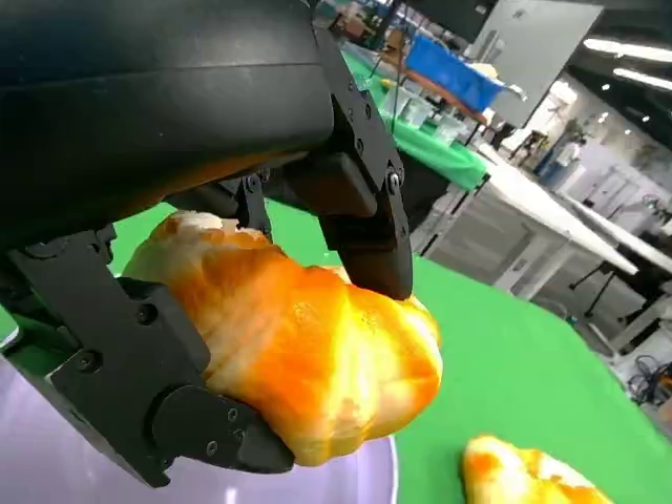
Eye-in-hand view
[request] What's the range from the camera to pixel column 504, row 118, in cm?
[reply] around 116.8 cm
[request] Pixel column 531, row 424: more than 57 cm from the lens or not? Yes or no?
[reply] no
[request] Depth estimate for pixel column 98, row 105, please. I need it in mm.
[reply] around 56 mm
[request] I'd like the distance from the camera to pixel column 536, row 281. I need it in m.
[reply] around 2.318 m
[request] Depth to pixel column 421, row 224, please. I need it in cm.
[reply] around 104.3 cm
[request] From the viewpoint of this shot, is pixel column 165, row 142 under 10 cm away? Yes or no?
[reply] yes
